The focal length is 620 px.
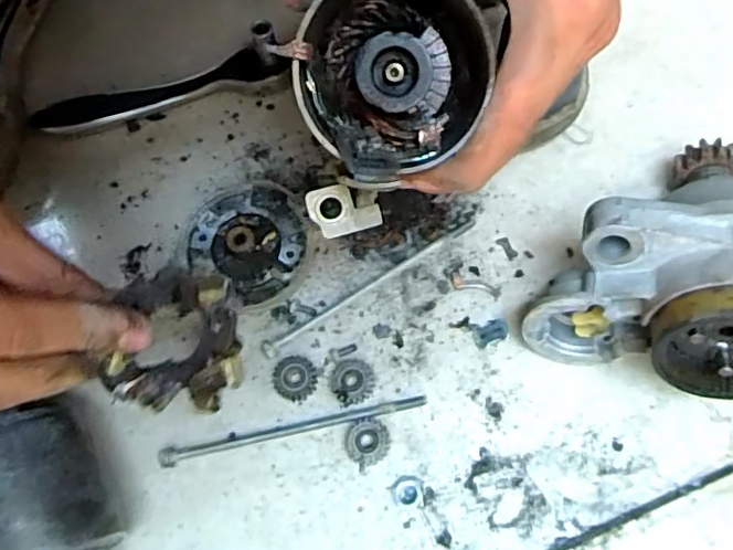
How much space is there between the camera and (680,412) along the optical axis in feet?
0.952

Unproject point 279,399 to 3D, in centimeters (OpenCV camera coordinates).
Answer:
(-4.2, 6.1, 30.5)

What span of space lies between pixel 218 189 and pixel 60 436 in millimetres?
150

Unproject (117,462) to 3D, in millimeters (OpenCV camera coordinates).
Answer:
(-118, 89, 302)

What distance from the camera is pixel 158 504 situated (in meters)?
0.292

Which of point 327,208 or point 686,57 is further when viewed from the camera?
point 686,57

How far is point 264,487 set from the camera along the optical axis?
11.49 inches

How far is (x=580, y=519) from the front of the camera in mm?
277

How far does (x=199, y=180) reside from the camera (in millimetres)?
352

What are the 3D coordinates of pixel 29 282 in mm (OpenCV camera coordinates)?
(-113, 2, 215)

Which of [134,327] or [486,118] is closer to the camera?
[486,118]

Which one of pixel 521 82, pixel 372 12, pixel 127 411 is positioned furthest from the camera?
pixel 127 411

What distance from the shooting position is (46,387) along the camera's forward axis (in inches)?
8.66

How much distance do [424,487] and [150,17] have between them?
1.071 feet

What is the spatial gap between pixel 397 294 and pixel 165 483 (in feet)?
0.467

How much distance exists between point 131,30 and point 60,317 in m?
0.259

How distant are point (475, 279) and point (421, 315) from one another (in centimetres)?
3.4

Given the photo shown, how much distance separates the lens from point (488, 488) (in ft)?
0.931

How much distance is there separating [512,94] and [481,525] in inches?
7.49

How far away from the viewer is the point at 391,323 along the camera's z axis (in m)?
0.314

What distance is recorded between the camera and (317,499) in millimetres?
288

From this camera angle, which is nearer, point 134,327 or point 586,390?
point 134,327

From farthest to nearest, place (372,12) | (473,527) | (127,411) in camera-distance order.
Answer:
1. (127,411)
2. (473,527)
3. (372,12)
